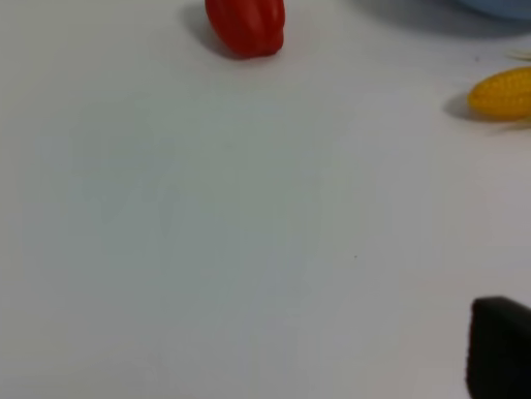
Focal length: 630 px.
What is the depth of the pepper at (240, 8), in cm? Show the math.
Real size ≈ 6.7 cm
Edges: (207, 12), (283, 4)
Size in the image = sqrt((283 - 207)^2 + (12 - 4)^2) = 76 px
Depth = focal length * real size / size in the image = 630 * 6.7 / 76 = 55.5 cm
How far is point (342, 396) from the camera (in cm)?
35.3
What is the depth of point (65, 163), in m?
0.487
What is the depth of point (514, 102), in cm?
46.7
